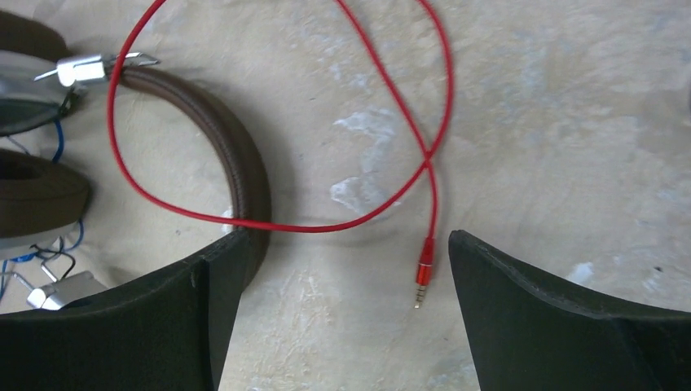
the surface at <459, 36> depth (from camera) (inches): 6.8
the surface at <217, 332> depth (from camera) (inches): 4.5
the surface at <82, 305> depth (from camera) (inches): 2.9
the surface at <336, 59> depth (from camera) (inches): 7.4
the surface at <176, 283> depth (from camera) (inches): 3.5
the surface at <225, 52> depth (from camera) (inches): 8.0
